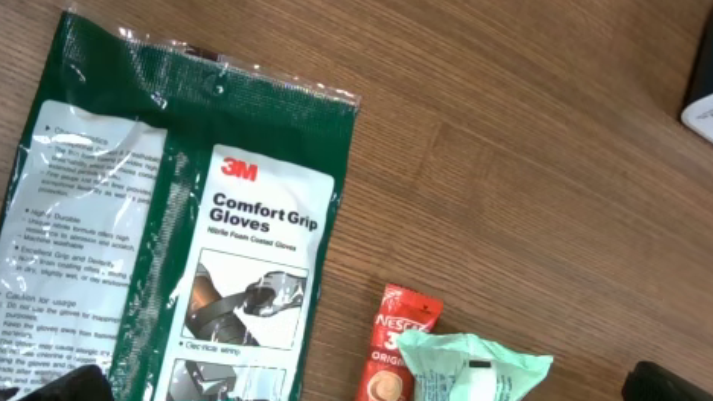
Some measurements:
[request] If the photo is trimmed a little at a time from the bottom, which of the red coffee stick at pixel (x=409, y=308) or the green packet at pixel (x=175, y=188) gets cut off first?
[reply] the red coffee stick
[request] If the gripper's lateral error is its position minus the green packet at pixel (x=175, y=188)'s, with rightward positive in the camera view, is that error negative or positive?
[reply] positive
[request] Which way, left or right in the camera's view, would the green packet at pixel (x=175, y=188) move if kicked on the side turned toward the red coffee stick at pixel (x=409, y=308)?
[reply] left
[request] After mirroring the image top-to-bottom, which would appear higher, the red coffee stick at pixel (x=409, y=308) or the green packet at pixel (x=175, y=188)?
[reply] the red coffee stick
